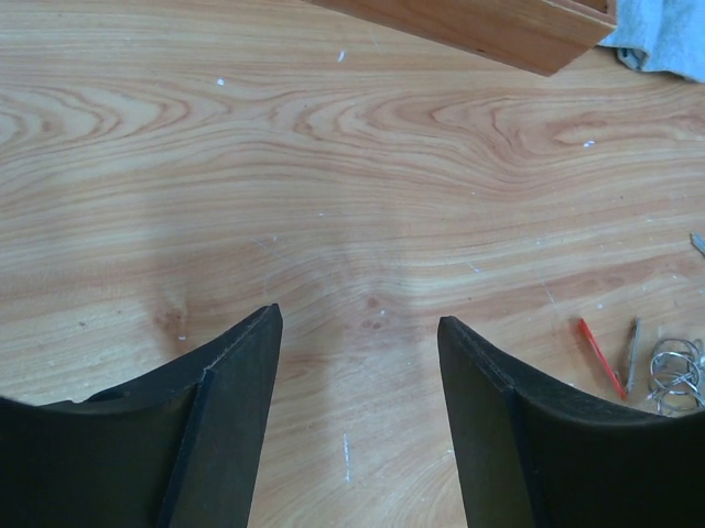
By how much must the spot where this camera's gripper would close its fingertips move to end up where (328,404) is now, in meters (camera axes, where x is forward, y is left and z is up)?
(0.049, 0.013, -0.044)

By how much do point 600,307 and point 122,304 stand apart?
256 millimetres

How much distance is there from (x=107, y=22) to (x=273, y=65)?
0.07 m

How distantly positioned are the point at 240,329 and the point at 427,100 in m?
0.17

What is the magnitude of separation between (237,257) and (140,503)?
5.46 inches

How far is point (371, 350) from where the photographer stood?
0.682 ft

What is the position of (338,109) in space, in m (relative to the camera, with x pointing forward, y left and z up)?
(0.219, 0.011, 0.081)

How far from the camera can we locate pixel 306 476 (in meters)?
0.19

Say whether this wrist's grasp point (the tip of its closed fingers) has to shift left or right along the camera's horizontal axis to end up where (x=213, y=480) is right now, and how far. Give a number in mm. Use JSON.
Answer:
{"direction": "left", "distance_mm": 28}

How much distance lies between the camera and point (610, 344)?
0.26m

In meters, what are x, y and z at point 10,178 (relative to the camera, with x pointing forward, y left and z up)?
(0.170, 0.139, 0.036)

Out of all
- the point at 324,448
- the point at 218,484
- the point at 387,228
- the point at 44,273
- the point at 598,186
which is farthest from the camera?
the point at 598,186

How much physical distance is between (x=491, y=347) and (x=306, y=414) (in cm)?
11.2

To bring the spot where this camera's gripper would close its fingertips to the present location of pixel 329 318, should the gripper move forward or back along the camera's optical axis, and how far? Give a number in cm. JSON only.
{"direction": "forward", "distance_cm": 5.4}

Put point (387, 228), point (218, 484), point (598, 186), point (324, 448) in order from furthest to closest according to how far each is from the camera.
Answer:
1. point (598, 186)
2. point (387, 228)
3. point (324, 448)
4. point (218, 484)

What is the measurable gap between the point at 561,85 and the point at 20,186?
295 millimetres

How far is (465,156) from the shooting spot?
0.24m

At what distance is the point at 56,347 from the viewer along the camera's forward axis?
16.7 centimetres

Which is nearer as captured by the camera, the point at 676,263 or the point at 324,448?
the point at 324,448

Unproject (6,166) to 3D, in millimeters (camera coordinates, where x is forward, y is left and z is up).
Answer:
(170, 141, 40)

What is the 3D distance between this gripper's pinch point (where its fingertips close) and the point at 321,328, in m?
0.06

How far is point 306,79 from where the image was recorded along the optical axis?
0.708ft

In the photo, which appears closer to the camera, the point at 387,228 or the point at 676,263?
the point at 387,228

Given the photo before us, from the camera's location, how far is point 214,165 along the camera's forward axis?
19.6 centimetres

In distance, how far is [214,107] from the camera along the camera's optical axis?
19.9cm

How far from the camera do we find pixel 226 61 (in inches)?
8.03

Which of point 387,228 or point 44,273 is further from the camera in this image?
point 387,228
